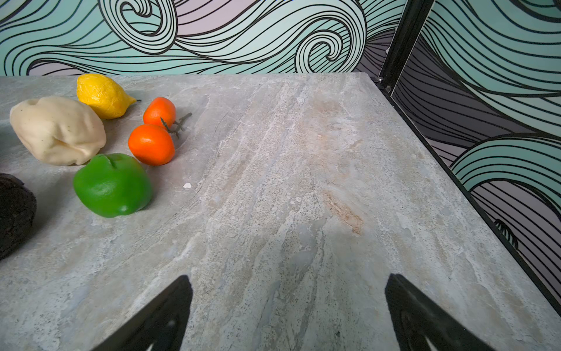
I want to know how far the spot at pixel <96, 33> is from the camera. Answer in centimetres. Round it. roughly 34 cm
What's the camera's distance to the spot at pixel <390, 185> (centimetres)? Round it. roughly 23 cm
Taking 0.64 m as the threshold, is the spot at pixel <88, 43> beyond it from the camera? no
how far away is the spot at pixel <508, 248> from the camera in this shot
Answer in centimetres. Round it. roughly 19 cm
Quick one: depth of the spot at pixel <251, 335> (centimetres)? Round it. roughly 14 cm
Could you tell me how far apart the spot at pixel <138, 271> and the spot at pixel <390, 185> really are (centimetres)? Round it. roughly 26 cm
